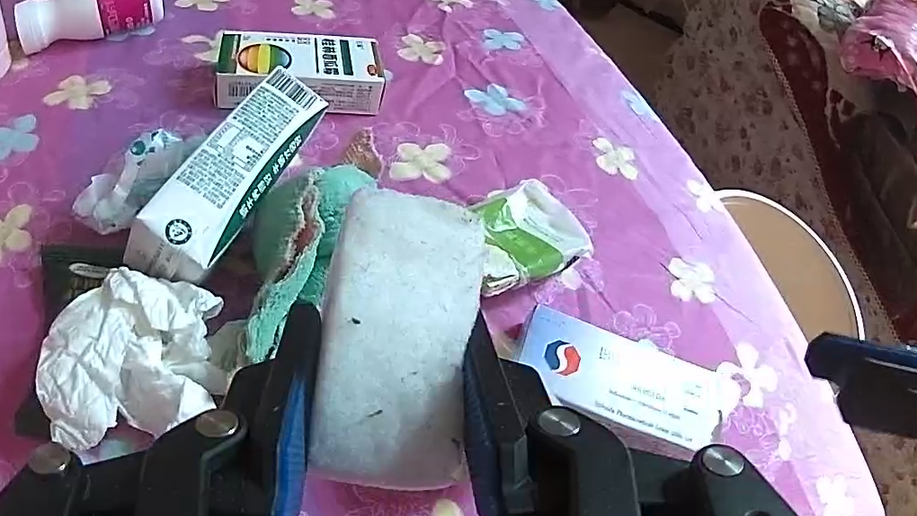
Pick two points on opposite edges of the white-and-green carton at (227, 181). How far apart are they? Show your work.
Real size ≈ 3.6 cm
Opposite edges: (190, 153), (257, 204)
Size in the image = sqrt((257 - 190)^2 + (204 - 153)^2) = 84 px
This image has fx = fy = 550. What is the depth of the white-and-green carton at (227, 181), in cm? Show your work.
Distance = focal length * real size / size in the image = 550 * 3.6 / 84 = 23.6 cm
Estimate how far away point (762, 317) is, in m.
0.29
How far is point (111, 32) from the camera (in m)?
0.35
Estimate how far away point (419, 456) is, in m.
0.09
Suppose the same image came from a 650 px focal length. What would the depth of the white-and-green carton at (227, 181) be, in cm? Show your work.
Distance = focal length * real size / size in the image = 650 * 3.6 / 84 = 27.9 cm
